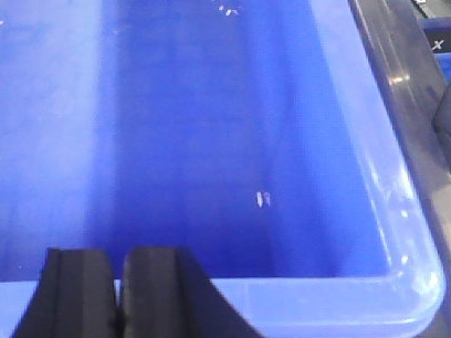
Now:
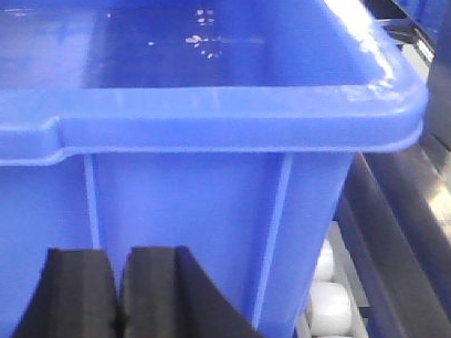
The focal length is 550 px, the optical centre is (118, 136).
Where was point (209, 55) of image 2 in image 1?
[228, 12]
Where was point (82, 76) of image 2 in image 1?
[97, 48]
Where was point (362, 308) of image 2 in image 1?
hidden
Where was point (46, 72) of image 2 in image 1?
[60, 43]
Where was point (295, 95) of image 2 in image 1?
[320, 294]
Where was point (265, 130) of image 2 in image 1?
[292, 332]
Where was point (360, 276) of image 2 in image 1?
hidden
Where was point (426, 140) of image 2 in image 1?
[444, 144]
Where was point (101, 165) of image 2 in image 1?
hidden
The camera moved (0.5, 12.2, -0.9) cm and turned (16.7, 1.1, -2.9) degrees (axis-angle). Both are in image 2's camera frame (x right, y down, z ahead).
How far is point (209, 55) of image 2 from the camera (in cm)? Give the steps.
Match in image 1: (228, 12)
Lens distortion: small
With the camera's turn undone = (228, 12) rotated by (-16.7, -1.1, 2.9) degrees = (217, 180)
Parallax in y = 180 − 55 = 125 px
Pixels from centre = 180 − 136 = 44 px
Depth = (focal length × move down − pixels from centre × move ahead) ÷ parallax = (550 × 12.2 − 44 × (-0.9)) ÷ 125 = (6710 − (-39.6)) ÷ 125 = 6749.6 ÷ 125 = 54.0 cm
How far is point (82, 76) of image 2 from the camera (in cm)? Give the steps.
Match in image 1: (97, 48)
Lens distortion: small
With the camera's turn undone = (97, 48) rotated by (-16.7, -1.1, 2.9) degrees = (87, 208)
Parallax in y = 208 − 76 = 132 px
Pixels from centre = 208 − 136 = 72 px
Depth = (focal length × move down − pixels from centre × move ahead) ÷ parallax = (550 × 12.2 − 72 × (-0.9)) ÷ 132 = (6710 − (-64.8)) ÷ 132 = 6774.8 ÷ 132 = 51.3 cm
